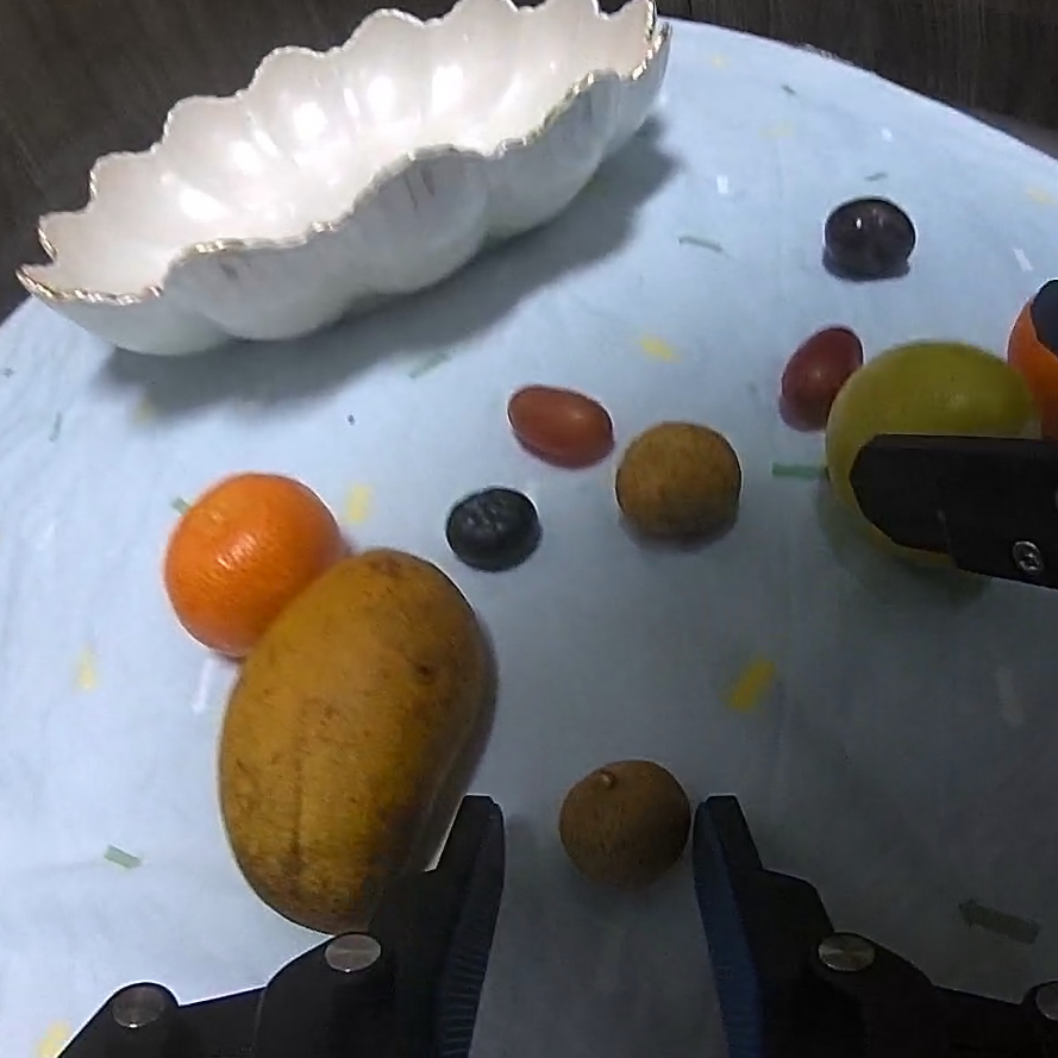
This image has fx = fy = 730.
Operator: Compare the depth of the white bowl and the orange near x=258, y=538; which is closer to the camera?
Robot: The orange.
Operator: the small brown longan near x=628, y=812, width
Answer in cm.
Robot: 2.2 cm.
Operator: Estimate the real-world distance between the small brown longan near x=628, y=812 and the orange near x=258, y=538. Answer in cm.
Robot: 10.0 cm.
